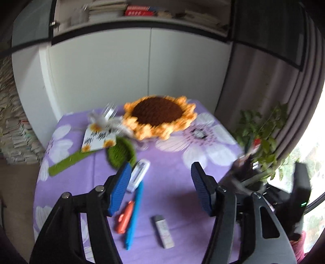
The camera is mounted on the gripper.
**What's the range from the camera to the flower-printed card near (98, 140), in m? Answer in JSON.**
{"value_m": 0.267}

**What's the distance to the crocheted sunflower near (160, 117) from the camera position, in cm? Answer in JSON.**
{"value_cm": 29.5}

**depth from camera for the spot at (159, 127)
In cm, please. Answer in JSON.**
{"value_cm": 28.4}

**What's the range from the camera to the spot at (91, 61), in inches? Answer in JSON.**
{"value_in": 17.5}

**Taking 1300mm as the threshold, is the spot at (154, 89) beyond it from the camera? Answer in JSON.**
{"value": false}

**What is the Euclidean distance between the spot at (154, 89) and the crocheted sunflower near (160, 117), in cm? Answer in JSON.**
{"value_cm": 42.9}

